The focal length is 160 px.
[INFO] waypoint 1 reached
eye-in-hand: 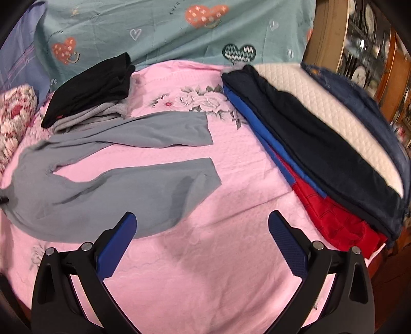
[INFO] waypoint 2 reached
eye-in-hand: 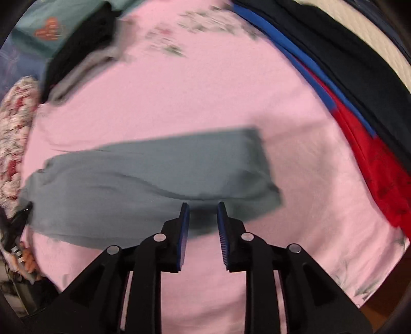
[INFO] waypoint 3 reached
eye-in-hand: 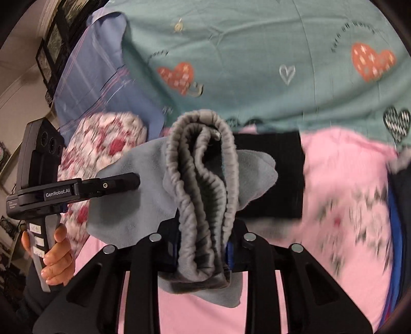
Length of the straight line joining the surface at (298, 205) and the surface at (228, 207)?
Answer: 17.6cm
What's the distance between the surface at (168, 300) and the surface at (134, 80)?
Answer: 66.9cm
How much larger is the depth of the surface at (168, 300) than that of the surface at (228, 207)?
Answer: 14.5cm
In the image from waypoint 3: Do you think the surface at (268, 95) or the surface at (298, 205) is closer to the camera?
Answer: the surface at (298, 205)
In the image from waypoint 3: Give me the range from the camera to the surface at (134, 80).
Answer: 47.9cm
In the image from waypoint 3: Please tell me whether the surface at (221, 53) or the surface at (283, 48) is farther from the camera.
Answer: the surface at (221, 53)
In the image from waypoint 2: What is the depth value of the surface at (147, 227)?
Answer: 15.5cm
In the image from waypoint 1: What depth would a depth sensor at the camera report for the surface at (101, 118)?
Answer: 33.3cm
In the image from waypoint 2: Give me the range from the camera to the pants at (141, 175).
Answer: 17.1cm
